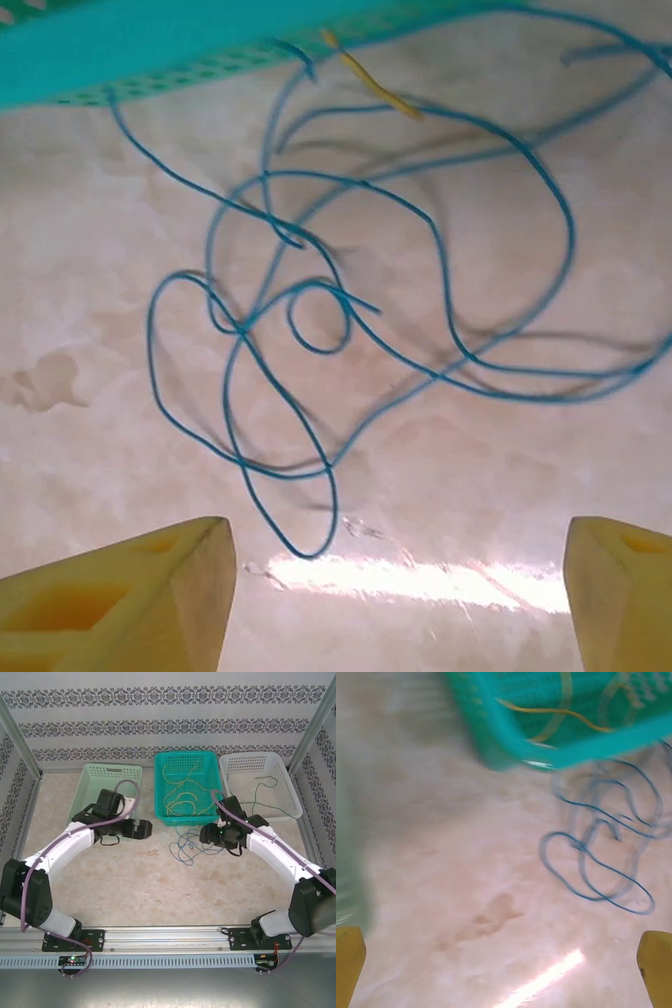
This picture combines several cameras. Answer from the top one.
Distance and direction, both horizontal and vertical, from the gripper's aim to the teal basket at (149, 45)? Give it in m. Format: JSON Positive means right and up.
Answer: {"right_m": -0.049, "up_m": 0.074}
